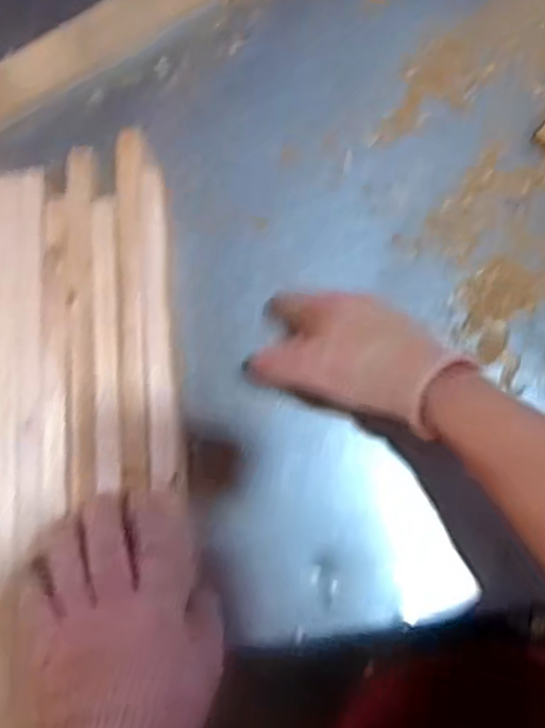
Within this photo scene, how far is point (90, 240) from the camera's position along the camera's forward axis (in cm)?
58.9

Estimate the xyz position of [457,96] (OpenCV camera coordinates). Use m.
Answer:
(0.170, -0.247, 0.637)

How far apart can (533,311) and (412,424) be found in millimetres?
228

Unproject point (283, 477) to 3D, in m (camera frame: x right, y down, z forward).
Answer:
(0.011, 0.086, 0.600)

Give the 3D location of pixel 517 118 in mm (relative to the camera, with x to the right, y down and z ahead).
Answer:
(222, -223, 626)

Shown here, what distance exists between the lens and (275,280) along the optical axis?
619 mm

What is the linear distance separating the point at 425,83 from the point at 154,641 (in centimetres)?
50.0

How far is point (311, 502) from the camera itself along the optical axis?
59.8cm

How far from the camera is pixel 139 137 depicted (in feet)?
1.97

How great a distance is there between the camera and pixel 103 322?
1.903 feet

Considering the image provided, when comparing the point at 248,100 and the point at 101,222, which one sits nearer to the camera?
the point at 101,222

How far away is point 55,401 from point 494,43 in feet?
1.63

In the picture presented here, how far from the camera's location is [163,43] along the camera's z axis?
0.66 metres

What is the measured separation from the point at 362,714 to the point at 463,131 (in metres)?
0.56

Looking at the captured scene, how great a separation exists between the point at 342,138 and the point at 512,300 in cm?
20.8

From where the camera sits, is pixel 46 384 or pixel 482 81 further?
pixel 482 81

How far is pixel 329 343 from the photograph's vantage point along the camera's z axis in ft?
1.55

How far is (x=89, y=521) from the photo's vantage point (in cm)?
54.6

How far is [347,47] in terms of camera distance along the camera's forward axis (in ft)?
2.13

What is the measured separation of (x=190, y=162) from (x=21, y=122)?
15.2 cm
